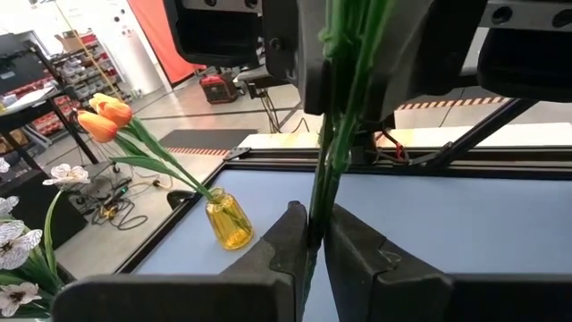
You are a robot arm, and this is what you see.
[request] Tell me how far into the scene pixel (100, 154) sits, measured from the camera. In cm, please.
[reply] 331.1 cm.
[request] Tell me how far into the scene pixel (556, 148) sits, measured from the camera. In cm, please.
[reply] 48.4 cm.
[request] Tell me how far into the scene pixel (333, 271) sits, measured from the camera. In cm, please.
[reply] 8.6 cm.
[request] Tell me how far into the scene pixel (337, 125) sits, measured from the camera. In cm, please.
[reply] 8.0 cm.
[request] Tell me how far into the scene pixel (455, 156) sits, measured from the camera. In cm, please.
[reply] 51.0 cm.
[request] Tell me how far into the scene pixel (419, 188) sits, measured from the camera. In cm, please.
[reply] 51.8 cm.
